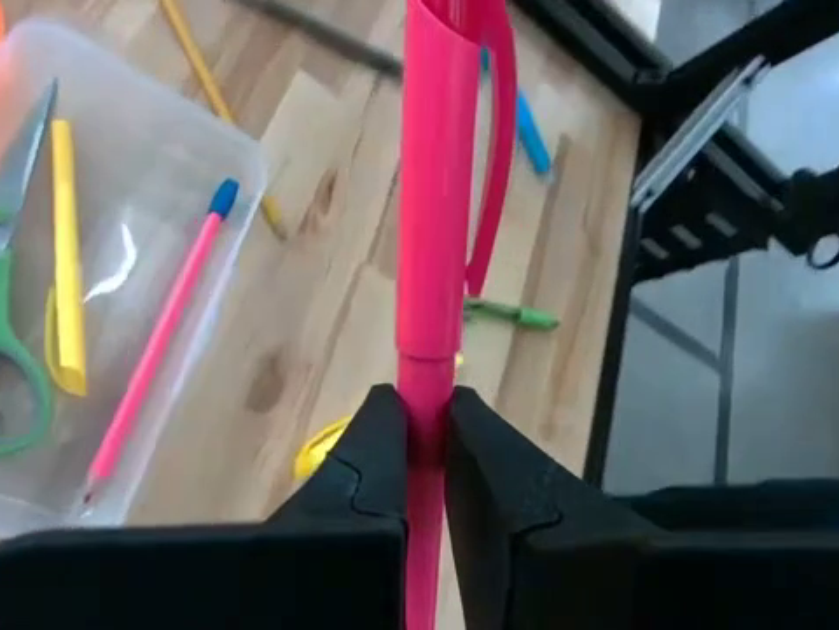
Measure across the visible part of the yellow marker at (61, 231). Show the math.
True span ≈ 13.5 cm
Edges: (58, 119), (66, 390)
Span in the image = √((66 - 58)² + (390 - 119)²) = 271 px
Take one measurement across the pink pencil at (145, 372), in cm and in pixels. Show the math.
True span ≈ 18.1 cm
Edges: (87, 500), (233, 180)
Span in the image = √((233 - 87)² + (500 - 180)²) = 352 px
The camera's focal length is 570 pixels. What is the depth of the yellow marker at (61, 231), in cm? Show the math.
Distance = focal length · true span / span in the image = 570 · 13.5 / 271 = 28.4 cm
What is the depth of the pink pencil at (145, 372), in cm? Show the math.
Distance = focal length · true span / span in the image = 570 · 18.1 / 352 = 29.3 cm
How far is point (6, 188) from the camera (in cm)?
26.5
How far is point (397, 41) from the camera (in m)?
0.426
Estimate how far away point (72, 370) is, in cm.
25.8
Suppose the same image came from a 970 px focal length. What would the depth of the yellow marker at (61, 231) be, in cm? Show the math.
Distance = focal length · true span / span in the image = 970 · 13.5 / 271 = 48.3 cm
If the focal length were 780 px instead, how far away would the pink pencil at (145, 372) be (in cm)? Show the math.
Distance = focal length · true span / span in the image = 780 · 18.1 / 352 = 40.1 cm
